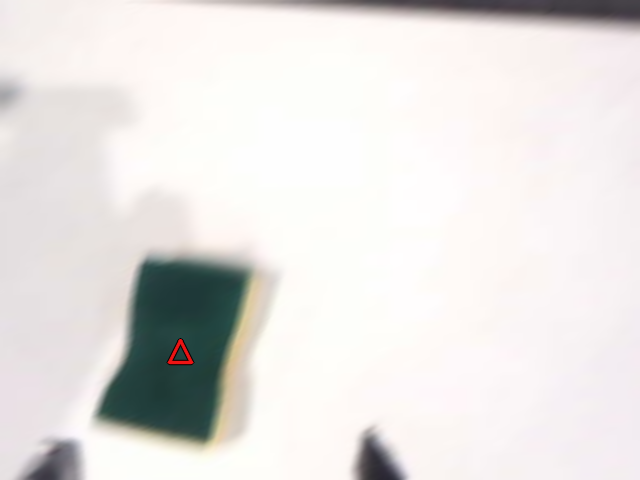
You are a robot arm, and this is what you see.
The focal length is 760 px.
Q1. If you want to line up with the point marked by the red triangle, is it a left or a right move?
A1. left

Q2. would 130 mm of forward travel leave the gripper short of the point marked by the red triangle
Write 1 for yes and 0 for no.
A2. 1

